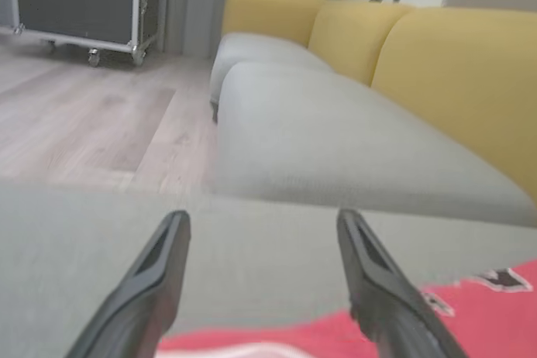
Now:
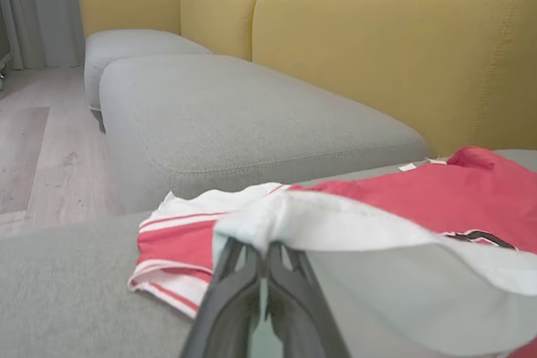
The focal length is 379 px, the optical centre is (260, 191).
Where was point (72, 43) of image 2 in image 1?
[209, 36]
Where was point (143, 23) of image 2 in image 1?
[276, 31]
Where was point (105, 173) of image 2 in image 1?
[207, 160]
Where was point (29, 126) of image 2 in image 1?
[155, 102]
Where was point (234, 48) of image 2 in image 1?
[356, 71]
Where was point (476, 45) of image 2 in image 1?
out of view
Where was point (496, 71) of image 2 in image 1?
out of view
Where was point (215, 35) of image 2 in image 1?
[341, 55]
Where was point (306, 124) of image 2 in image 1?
[410, 160]
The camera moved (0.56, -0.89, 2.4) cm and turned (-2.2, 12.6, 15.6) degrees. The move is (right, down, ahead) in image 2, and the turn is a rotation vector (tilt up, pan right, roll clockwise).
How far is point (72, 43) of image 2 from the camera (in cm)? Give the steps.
Same point in image 1: (209, 36)
Lens distortion: small
Without the rotation = (209, 36) rotated by (2.2, -12.6, -15.6) degrees = (73, 40)
Disparity in y = 40 − 43 = -3 px, too small to triangulate
Depth by eye ≈ 312.7 cm
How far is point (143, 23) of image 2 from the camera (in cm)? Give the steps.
Same point in image 1: (276, 31)
Lens distortion: small
Without the rotation = (276, 31) rotated by (2.2, -12.6, -15.6) degrees = (144, 22)
Disparity in x = 144 − 143 = 1 px, too small to triangulate
Depth by eye ≈ 247.4 cm
